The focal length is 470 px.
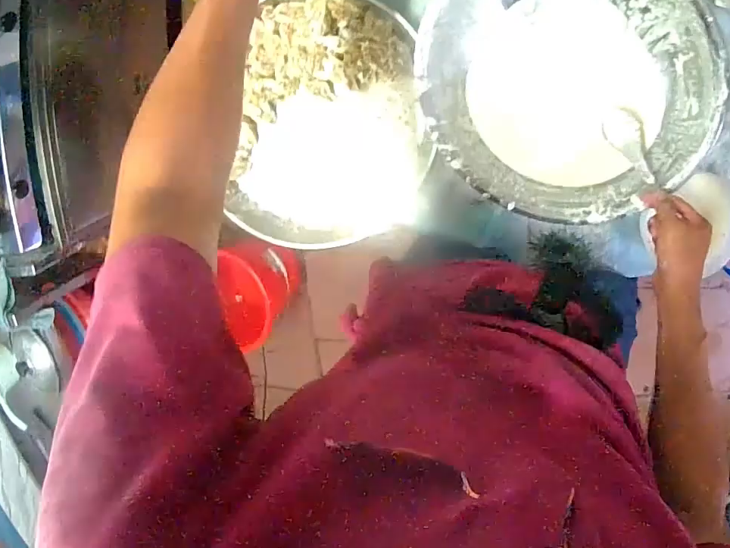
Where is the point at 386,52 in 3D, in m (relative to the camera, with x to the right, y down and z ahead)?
(0.021, -0.302, 0.584)

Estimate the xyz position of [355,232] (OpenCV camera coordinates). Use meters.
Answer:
(-0.015, -0.066, 0.737)

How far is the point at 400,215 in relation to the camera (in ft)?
2.30

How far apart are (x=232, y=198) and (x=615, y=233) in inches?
23.60

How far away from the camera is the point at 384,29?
1.907ft

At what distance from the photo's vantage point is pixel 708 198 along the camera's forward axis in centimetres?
53.6

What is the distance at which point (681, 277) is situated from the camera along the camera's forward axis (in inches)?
14.95

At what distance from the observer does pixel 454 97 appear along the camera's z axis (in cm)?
54.5

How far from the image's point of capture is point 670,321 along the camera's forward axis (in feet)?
1.28

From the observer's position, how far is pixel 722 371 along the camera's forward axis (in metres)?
1.19

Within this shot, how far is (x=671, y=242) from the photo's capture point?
39.2 centimetres

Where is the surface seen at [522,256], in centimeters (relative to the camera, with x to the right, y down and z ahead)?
(22.9, -2.7, 65.5)

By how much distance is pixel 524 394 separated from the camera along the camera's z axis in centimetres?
29.3
